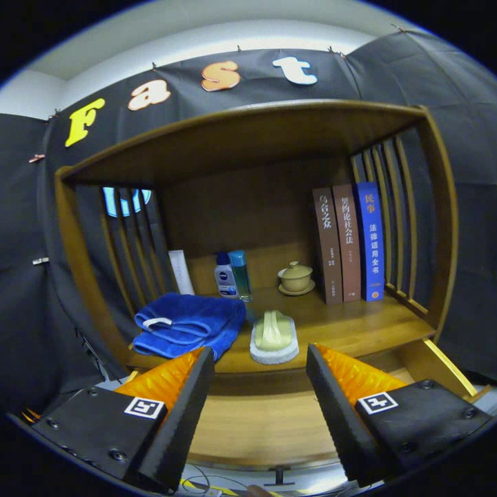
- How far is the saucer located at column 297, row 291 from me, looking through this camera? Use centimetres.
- 51.0 cm.
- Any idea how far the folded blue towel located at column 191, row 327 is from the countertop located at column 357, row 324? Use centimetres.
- 27.9 cm.
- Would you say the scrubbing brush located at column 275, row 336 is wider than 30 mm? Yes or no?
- Yes.
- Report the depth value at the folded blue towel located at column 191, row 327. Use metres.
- 0.341 m.
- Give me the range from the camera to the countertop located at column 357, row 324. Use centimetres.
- 34.7 cm.
